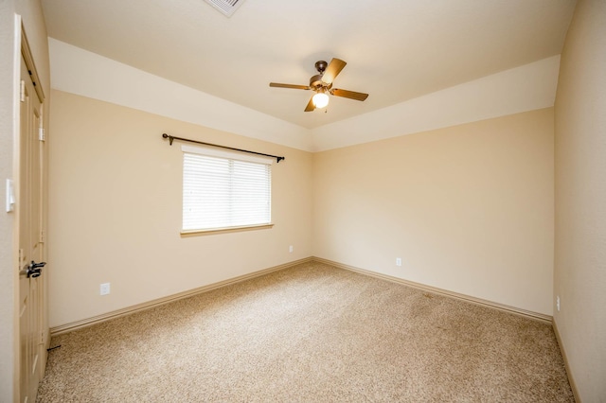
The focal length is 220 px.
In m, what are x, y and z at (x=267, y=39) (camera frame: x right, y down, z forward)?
(-0.31, -1.41, 1.95)

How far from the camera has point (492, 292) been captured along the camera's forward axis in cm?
279

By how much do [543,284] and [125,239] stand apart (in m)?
4.68

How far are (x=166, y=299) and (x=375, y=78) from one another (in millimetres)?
3652

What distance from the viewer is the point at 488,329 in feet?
7.56

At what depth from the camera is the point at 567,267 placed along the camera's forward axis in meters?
1.83

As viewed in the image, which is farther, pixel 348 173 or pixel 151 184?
pixel 348 173

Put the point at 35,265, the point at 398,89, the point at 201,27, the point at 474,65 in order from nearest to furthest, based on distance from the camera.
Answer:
the point at 35,265, the point at 201,27, the point at 474,65, the point at 398,89

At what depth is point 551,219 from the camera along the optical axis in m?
2.45

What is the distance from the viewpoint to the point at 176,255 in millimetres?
2900

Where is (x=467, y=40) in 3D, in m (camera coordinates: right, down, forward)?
(1.43, -1.40, 1.95)

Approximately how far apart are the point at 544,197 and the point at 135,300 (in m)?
4.74

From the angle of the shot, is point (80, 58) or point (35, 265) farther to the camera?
point (80, 58)

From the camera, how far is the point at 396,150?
3.62 m

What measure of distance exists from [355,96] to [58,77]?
2850 mm

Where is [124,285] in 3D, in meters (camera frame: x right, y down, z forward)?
(-1.99, 0.93, 2.50)

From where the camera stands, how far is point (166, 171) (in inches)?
111

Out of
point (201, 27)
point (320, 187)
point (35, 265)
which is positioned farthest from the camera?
point (320, 187)

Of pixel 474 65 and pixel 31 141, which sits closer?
pixel 31 141

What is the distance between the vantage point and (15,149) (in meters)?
0.96

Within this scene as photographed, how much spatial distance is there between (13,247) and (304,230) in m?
3.95

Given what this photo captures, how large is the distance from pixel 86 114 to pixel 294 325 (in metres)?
3.04

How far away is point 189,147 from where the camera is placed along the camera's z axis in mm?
3002
